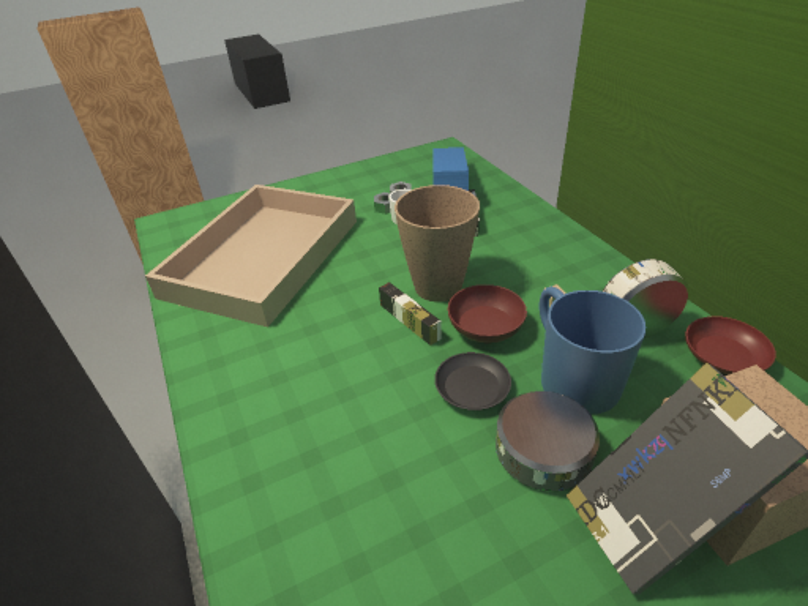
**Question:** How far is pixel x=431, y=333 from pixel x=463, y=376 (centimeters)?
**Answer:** 6 centimetres.

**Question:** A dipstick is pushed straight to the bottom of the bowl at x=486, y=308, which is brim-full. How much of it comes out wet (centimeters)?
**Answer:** 2 centimetres.

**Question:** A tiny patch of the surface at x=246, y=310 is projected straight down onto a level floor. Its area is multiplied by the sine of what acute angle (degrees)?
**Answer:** 0 deg.

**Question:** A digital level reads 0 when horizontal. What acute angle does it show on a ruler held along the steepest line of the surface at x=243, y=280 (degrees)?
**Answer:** 0 deg.

